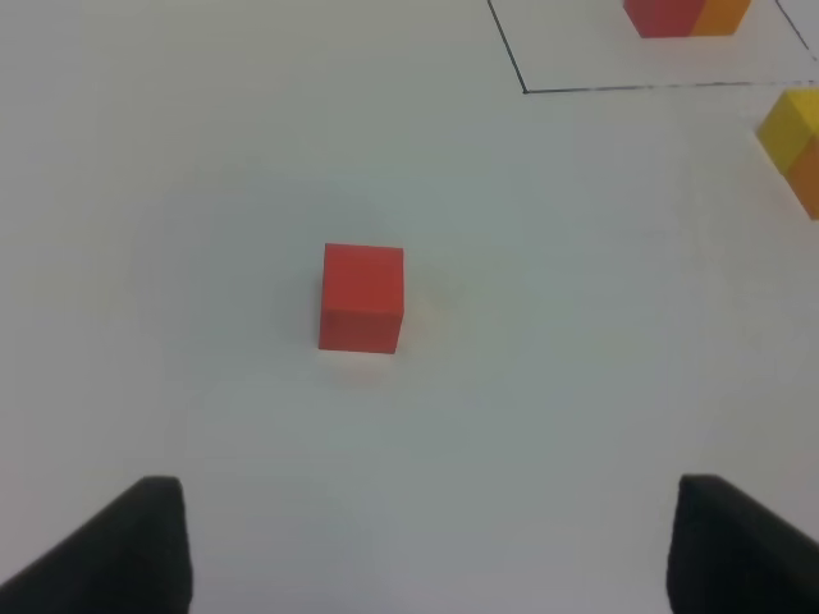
Input: Would you mind estimating how wide the small red plastic cube at (362, 287) is? I need it in centimetres. No need to be exact.
Output: Around 4 centimeters across.
Input: quick check: the small red plastic cube at (362, 287) or the yellow cube at (786, 133) closer to cam?
Output: The nearer one is the small red plastic cube.
Input: For the log: distance between the small red plastic cube at (362, 287) and the yellow cube at (786, 133)? I need it in centimetres. No need to be exact.
Output: Somewhere around 33 centimeters.
